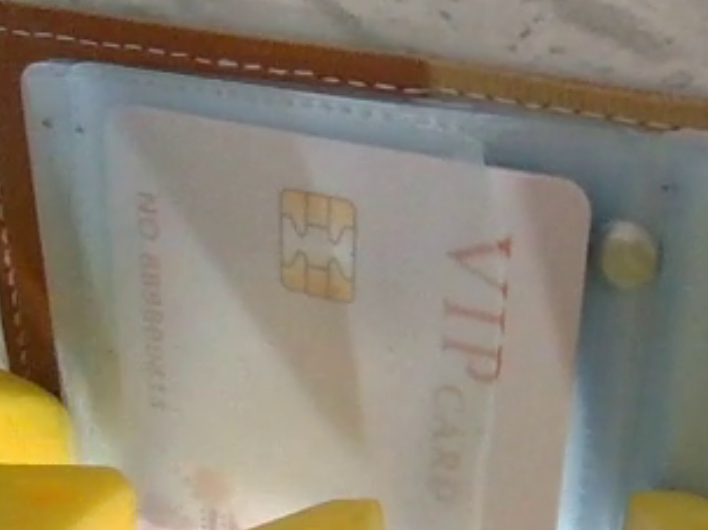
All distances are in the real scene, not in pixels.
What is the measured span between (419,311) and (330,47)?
2.9 cm

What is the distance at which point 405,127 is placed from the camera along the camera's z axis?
89mm

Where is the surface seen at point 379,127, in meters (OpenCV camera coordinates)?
(0.003, -0.014, 0.090)

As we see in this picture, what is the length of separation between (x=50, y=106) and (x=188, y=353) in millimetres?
33

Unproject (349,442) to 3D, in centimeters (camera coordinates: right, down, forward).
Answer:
(0.0, 2.0, 10.5)

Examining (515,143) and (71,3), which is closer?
(515,143)

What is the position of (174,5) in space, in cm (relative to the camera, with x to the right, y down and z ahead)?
(-2.0, -2.9, 10.4)

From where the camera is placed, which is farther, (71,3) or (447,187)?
(71,3)

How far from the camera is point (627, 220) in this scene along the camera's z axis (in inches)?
3.24

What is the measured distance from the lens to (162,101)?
103 millimetres

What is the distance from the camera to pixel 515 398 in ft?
0.301

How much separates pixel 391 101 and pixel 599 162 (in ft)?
0.071

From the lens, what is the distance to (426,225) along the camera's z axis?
3.56 inches

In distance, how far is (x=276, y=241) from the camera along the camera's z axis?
0.100 metres

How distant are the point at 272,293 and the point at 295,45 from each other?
2.7 cm

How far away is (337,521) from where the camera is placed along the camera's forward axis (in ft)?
0.283

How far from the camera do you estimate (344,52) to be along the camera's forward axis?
0.095 m

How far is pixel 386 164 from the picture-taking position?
0.091 m

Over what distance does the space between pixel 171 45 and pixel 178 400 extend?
0.042 metres
